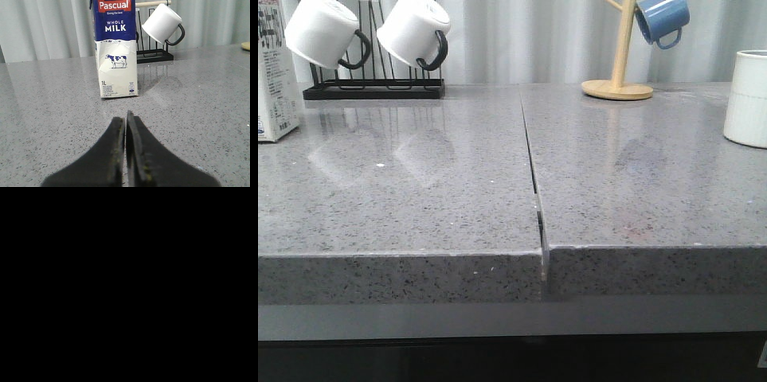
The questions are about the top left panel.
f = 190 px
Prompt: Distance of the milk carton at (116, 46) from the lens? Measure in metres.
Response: 0.338 m.

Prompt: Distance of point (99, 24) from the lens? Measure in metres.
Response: 0.324 m.

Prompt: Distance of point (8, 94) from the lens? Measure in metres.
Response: 0.435 m.

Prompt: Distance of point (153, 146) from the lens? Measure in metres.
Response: 0.080 m.

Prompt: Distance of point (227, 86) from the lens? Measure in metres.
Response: 0.388 m.

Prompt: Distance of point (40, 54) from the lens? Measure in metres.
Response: 0.756 m.

